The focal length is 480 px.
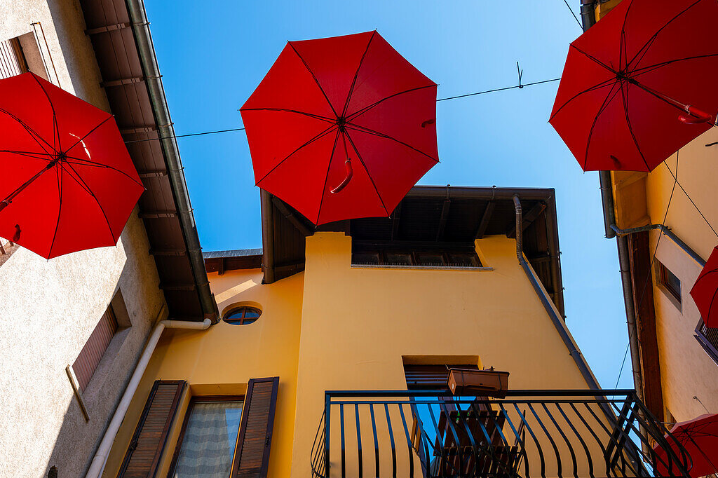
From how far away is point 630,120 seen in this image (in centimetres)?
573

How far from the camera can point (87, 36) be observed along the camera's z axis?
7.75 metres

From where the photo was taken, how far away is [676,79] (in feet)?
17.8

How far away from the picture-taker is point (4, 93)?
469 cm

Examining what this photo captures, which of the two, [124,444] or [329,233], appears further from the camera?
[329,233]

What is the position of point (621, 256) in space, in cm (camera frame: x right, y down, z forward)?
(586, 38, 1088)

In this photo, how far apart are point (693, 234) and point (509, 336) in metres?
3.86

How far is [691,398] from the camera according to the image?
951cm

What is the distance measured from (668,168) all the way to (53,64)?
10.6m

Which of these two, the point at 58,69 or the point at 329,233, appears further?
the point at 329,233

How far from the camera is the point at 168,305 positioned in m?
10.2

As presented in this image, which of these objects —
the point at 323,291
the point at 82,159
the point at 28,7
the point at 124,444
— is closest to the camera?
the point at 82,159

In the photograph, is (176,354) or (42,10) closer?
(42,10)

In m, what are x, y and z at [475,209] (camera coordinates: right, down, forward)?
(2.57, -0.66, 10.71)

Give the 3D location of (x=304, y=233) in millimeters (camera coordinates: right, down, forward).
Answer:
(-1222, -119, 10869)

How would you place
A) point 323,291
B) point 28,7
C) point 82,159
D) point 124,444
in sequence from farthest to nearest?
1. point 323,291
2. point 124,444
3. point 28,7
4. point 82,159

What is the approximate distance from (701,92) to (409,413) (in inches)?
220

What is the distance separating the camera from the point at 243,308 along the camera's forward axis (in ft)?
35.3

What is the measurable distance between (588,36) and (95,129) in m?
5.74

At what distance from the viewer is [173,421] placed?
798 cm

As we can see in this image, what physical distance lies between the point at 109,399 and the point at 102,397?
0.22 m

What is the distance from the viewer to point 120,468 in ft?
23.8

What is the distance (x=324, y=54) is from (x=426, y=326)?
17.3 ft
